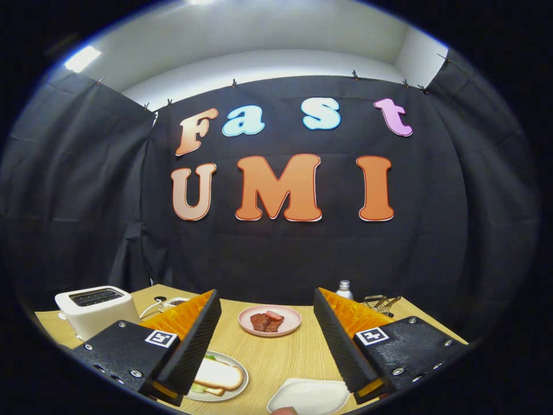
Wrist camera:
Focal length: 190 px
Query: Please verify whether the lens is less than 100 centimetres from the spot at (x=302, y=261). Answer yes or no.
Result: Yes.
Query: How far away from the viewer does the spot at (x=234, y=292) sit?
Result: 78.8 centimetres.
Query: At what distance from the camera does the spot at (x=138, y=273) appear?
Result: 83.8 centimetres.
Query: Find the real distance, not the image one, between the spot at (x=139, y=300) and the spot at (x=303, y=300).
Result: 69.2 centimetres.
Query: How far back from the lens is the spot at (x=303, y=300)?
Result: 70.5 centimetres.
